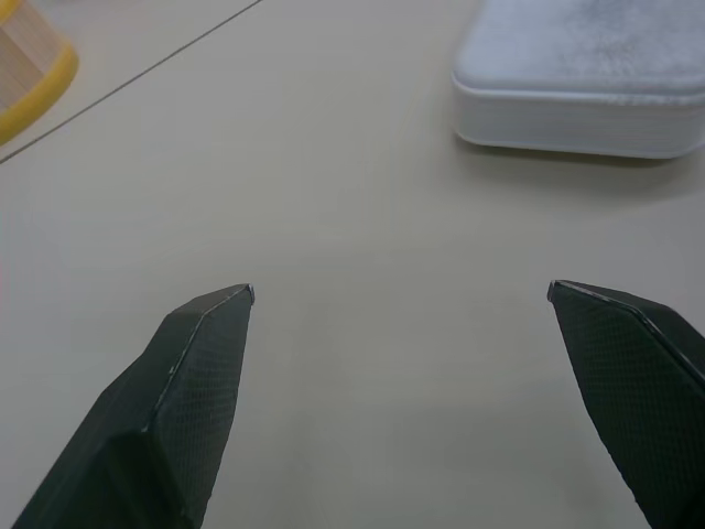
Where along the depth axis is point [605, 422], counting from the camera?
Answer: around 7.9 centimetres
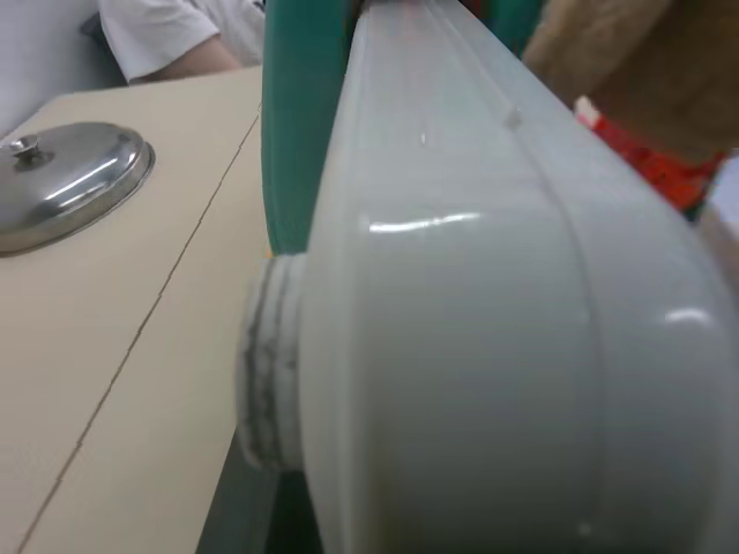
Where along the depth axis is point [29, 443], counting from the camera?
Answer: around 24.6 centimetres
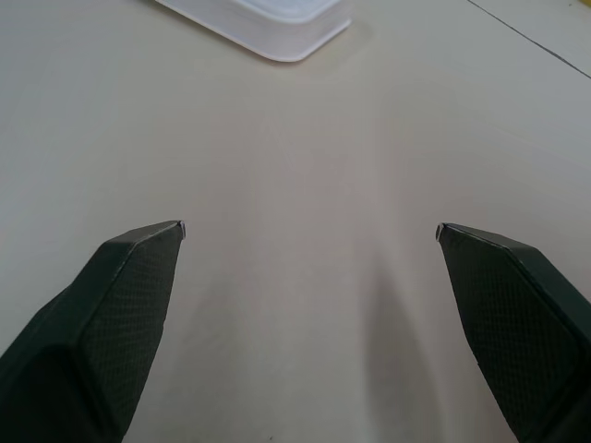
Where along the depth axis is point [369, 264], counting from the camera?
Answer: around 13.4 centimetres
